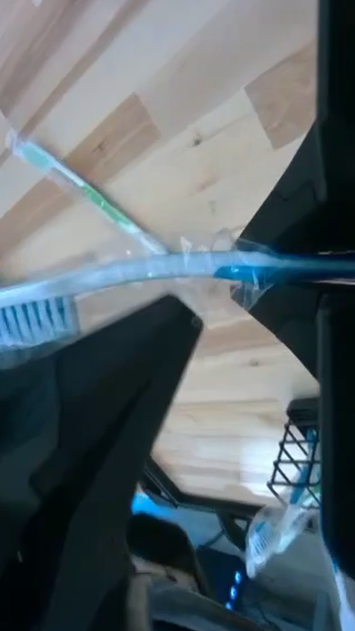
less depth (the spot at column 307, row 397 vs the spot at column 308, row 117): The spot at column 308, row 117
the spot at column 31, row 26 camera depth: 0.27 m
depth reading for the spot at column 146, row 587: 0.10 m
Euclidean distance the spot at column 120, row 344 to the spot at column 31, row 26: 0.31 m
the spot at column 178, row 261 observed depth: 0.08 m
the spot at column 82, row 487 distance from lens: 0.08 m
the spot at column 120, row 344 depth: 0.08 m
